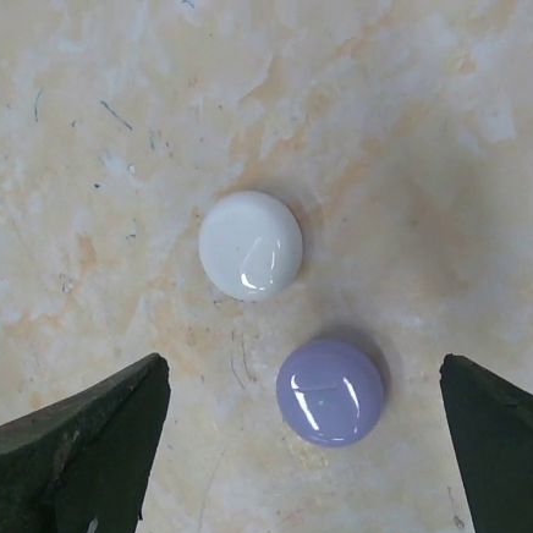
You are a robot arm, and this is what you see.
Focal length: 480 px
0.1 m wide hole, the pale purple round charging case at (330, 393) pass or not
yes

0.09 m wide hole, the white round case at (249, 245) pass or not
yes

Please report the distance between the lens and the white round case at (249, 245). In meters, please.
0.207 m

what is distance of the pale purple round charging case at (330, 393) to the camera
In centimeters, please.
20.7 cm

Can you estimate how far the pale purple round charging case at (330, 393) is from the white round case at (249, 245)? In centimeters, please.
7.3 cm

